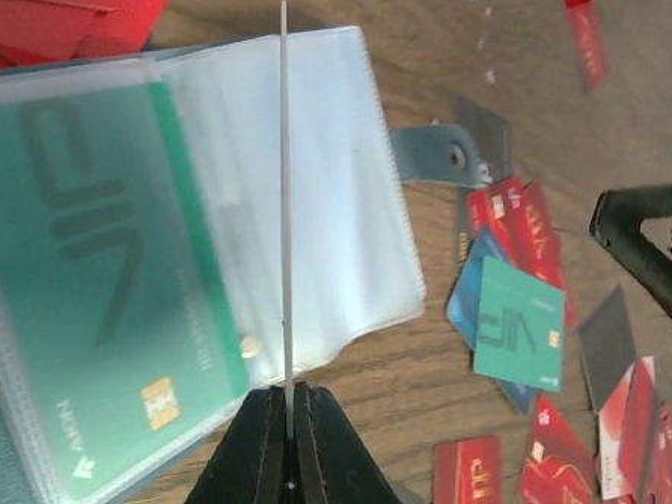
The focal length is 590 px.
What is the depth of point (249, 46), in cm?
16.7
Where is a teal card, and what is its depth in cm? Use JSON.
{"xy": [519, 349], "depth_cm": 28.7}
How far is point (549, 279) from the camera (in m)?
0.321
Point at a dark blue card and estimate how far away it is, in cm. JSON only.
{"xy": [466, 296], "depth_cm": 26.3}
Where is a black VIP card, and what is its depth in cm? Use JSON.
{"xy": [488, 127], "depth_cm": 29.5}
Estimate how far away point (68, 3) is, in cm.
14.4
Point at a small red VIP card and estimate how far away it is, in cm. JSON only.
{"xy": [466, 465], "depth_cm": 25.1}
